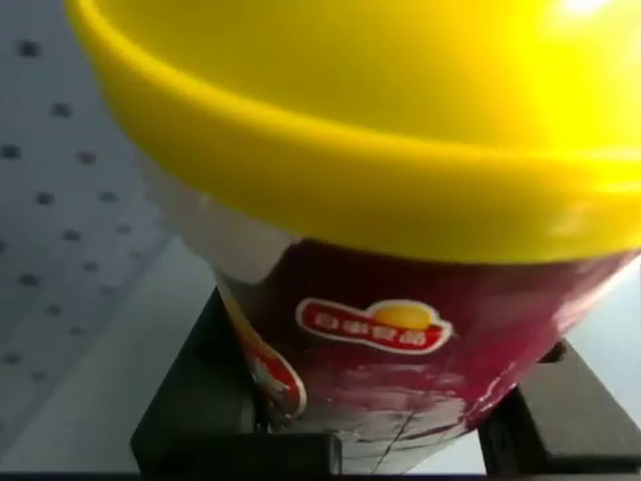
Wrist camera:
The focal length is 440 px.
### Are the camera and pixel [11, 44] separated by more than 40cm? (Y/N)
N

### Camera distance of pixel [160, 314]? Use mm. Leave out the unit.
241

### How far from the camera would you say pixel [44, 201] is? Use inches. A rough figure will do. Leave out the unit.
7

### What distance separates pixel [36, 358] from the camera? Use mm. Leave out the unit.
200

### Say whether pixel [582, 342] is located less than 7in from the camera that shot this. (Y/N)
N

